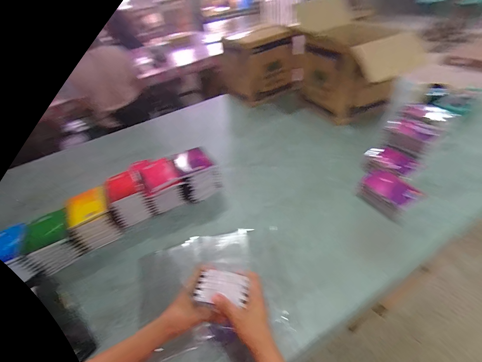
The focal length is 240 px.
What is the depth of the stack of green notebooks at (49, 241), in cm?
69.1
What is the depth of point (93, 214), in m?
0.678
